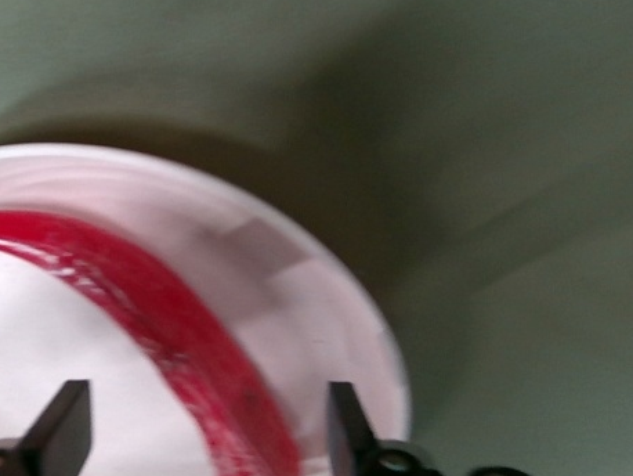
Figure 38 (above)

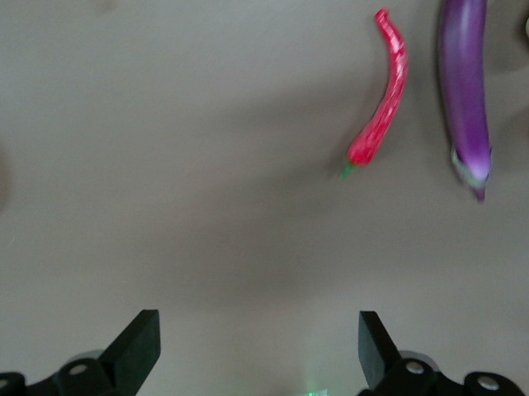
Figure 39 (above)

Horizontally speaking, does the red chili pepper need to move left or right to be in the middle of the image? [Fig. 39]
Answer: left
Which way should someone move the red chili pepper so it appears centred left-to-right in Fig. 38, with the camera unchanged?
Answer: right
